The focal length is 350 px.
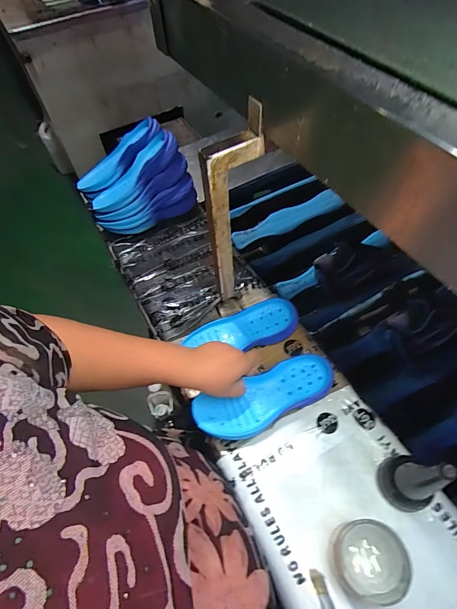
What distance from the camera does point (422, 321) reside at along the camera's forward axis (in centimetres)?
63.5

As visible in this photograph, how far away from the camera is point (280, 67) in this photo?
1.120 feet

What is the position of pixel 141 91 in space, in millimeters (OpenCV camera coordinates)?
(-358, -879, 1432)

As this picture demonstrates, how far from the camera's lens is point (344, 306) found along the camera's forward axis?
2.338ft

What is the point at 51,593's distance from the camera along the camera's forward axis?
0.600 feet

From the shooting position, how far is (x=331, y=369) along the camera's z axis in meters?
0.58

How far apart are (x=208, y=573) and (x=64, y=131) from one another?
1.69 meters

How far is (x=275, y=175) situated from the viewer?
92.5 centimetres

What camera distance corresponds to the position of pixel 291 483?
497mm

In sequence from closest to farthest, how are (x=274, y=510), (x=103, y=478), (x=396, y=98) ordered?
(x=103, y=478) → (x=396, y=98) → (x=274, y=510)

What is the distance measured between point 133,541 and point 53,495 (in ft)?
0.22

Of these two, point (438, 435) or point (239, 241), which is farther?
point (239, 241)

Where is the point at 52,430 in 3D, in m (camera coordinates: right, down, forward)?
(-0.116, 0.084, 0.230)

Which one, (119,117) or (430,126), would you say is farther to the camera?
(119,117)

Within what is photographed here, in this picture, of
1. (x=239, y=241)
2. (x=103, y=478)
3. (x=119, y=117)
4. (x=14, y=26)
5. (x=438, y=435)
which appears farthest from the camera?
(x=119, y=117)

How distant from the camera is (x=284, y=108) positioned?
0.40m

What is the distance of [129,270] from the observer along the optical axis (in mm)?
734

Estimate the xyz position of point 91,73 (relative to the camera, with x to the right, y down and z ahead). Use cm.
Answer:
(-47.7, -80.6, 120.9)

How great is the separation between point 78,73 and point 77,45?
9.3 centimetres

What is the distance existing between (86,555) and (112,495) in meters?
0.04

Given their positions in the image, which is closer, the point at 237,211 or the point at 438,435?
the point at 438,435

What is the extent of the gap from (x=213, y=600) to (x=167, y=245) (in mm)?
611

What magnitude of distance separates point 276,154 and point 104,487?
2.901 feet
